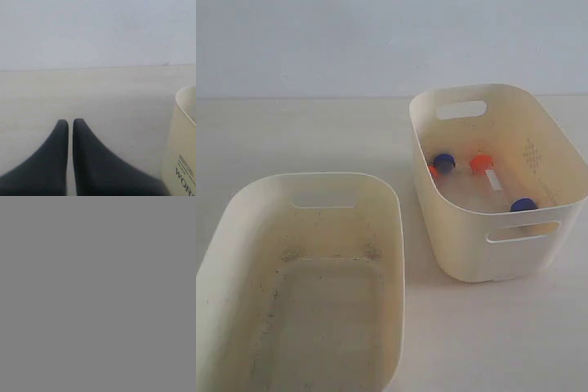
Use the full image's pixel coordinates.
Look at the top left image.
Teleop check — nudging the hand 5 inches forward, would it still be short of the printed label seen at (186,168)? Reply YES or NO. NO.
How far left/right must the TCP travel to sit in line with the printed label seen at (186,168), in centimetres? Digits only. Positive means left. -13.2
